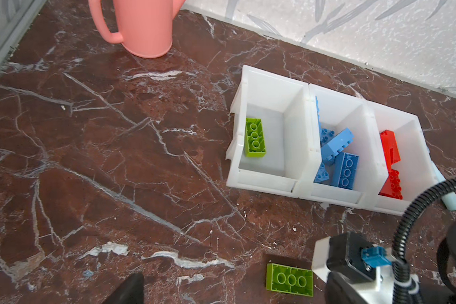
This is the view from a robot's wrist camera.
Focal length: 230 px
As a diptych made by cutting this image in two, which panel omits the blue studded plastic brick located at <345, 160>, right or left?
Answer: Left.
If the gripper pulled the blue studded plastic brick located at <345, 160> sideways toward itself, which way would the blue studded plastic brick located at <345, 160> slide, right or left, from the camera's view?
Answer: Left.
Scanning the photo bottom row first and moving up, which gets encountered later, the studs-up green brick located at <288, 280> or the blue studded plastic brick located at <345, 160>?
Answer: The blue studded plastic brick.
